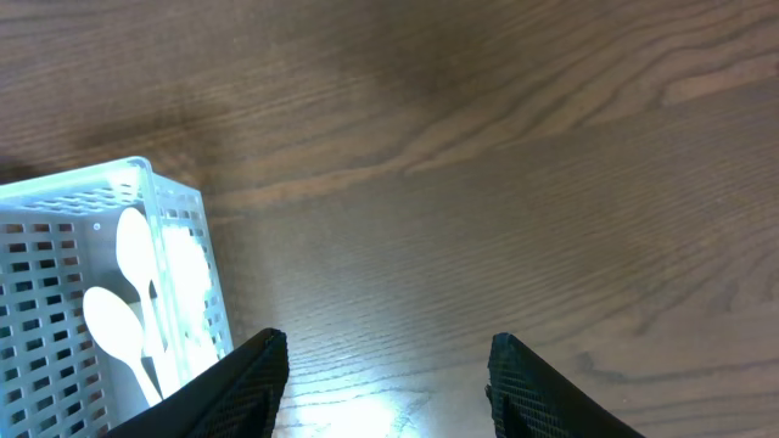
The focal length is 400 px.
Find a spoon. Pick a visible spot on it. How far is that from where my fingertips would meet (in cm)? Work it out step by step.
Where the fingertips would meet: pixel (385, 362), depth ≈ 9.5 cm
Spoon: pixel (112, 321), depth ≈ 30.4 cm
Forward = object depth - fingertip depth = 30.4 - 9.5 = 20.9 cm
Right of the fingertips ≈ -21.2 cm
Down from the fingertips ≈ 4.6 cm
Distance = √(forward² + right² + down²) = √(20.9² + (-21.2)² + 4.6²) = 30.1 cm
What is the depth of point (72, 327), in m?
0.296
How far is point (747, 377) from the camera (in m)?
0.322
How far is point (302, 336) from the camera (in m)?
0.324
